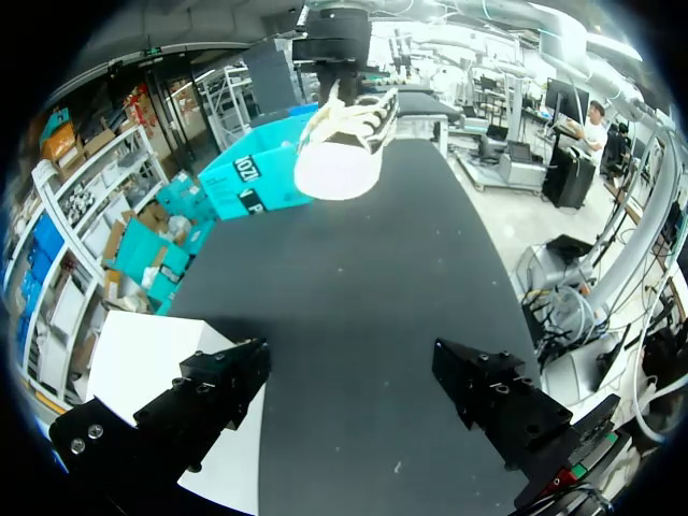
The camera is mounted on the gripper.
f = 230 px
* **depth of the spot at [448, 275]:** 0.340 meters.
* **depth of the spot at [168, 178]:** 2.015 meters.
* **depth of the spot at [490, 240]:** 0.373 meters.
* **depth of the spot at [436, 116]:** 1.101 meters.
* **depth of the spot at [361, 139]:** 0.212 meters.
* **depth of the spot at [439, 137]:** 1.263 meters.
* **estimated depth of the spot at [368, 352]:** 0.285 meters.
